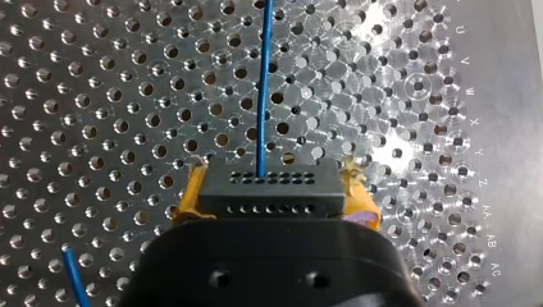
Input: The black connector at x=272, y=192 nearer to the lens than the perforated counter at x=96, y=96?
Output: yes
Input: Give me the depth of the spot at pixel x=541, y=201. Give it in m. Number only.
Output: 0.255
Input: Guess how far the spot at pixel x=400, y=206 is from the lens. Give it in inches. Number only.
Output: 9.9
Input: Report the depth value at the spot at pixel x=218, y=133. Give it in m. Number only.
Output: 0.245
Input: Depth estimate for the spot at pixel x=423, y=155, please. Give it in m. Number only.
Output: 0.250
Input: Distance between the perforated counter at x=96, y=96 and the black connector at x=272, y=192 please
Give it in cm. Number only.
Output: 17.8
